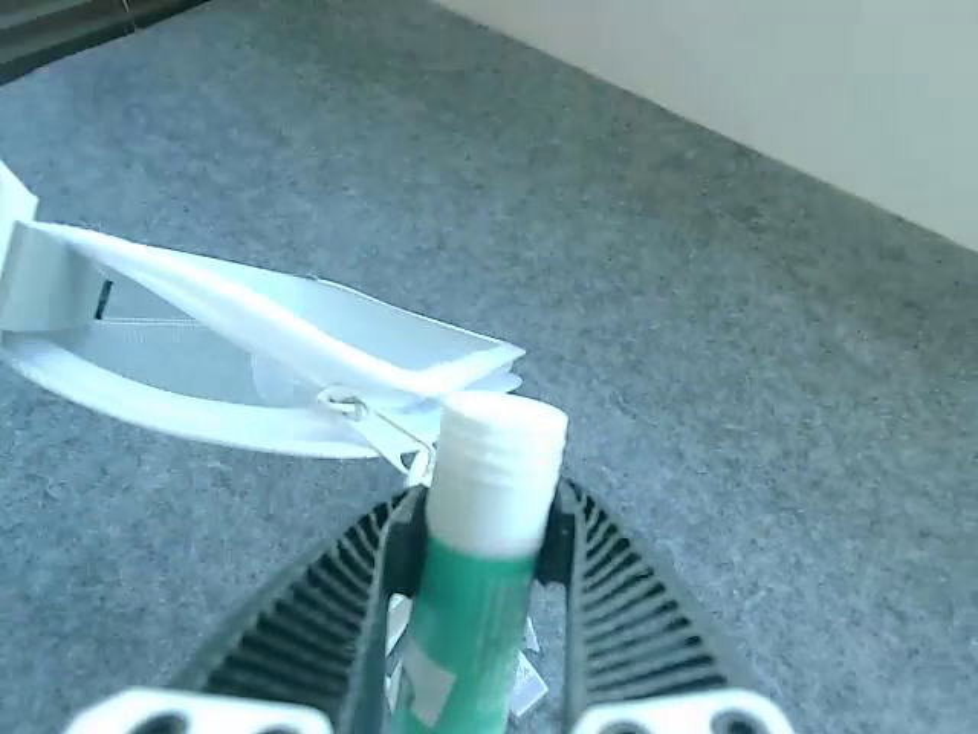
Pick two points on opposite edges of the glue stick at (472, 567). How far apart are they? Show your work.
Physical size ≈ 1.8 cm
Edge pixels: (427, 559), (532, 578)
Apparent size = √((532 - 427)² + (578 - 559)²) = 107 px
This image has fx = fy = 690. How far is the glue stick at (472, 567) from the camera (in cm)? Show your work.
Depth = focal length · physical size / apparent size = 690 · 1.8 / 107 = 11.6 cm
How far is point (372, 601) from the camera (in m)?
0.096
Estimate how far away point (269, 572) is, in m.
0.299
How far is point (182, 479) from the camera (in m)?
0.328
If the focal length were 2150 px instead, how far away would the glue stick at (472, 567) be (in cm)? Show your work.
Depth = focal length · physical size / apparent size = 2150 · 1.8 / 107 = 36.2 cm
